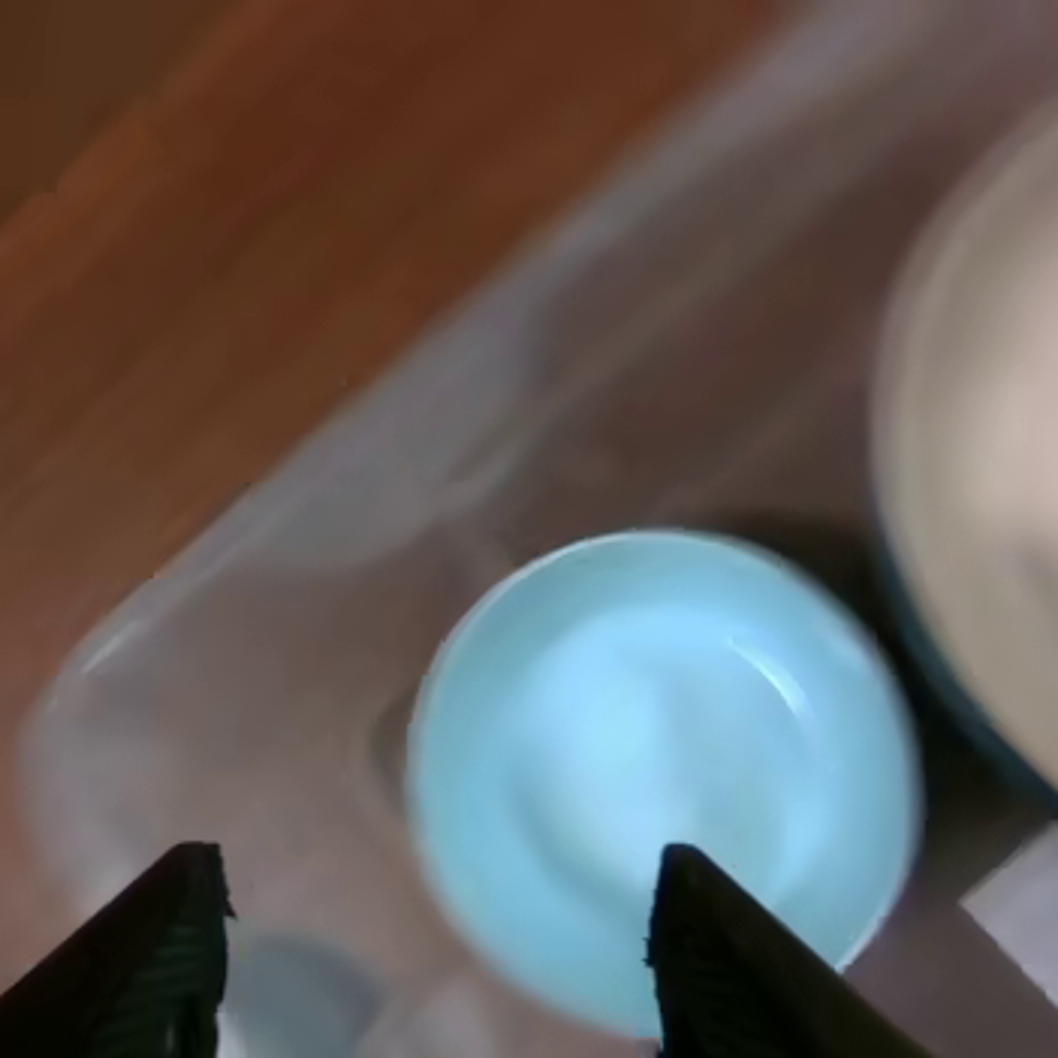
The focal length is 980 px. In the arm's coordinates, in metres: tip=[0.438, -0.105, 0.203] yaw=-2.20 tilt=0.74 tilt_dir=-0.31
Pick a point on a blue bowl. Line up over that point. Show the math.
Blue bowl: pixel (661, 767)
Where the gripper would land: (624, 821)
Gap right in the image ≈ 0.010 m
Gap up in the image ≈ 0.015 m
Image right, in the arm's axes = (cos(yaw), sin(yaw)) = (cos(-2.20), sin(-2.20)) = (-0.589, -0.808)
Image up, in the arm's axes = (-sin(yaw), cos(yaw)) = (0.808, -0.589)
Move = gap right * image right + gap up * image up = 0.010 * (-0.589, -0.808) + 0.015 * (0.808, -0.589) = (0.006, -0.017) m
Goal = tip + move = (0.438, -0.105) + (0.006, -0.017) = (0.444, -0.122) m
Distance to move = sqrt(0.006^2 + (-0.017)^2) = 0.018 m
Lined up already (within 0.02 m)? 0.018 < 0.02, so yes
